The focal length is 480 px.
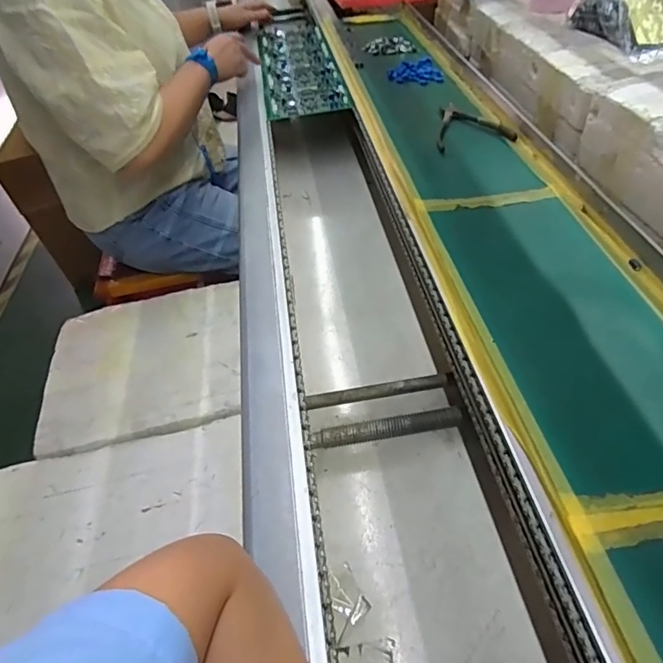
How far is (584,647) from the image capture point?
275mm

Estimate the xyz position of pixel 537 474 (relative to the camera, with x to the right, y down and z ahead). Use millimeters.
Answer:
(143, 100, 332)

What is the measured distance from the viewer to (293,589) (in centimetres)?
29.7

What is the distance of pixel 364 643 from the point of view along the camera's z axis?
37.1 centimetres

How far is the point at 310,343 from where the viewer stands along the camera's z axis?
59.1 cm

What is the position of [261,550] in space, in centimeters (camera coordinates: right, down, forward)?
(-4.6, 14.4, 31.3)

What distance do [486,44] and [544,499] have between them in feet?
3.076

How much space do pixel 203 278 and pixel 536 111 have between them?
0.693 metres

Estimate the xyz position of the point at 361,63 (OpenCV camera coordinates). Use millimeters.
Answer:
(58, -517, 924)

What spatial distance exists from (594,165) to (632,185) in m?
0.071

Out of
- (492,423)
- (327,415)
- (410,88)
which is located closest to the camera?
(492,423)

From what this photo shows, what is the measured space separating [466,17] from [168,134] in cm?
69.4

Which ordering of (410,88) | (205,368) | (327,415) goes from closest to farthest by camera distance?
(327,415), (205,368), (410,88)

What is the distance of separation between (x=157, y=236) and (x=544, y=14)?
81.5 cm

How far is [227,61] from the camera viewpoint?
0.843 meters

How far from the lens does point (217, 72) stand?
32.18 inches

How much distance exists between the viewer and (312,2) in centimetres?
127.8

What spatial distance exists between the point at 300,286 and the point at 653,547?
19.32 inches

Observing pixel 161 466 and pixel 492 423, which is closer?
pixel 492 423

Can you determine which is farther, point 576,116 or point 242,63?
point 242,63

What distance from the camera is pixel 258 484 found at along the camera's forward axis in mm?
348

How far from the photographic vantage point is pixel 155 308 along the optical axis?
0.845m

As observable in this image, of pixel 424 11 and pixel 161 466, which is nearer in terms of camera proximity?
pixel 161 466
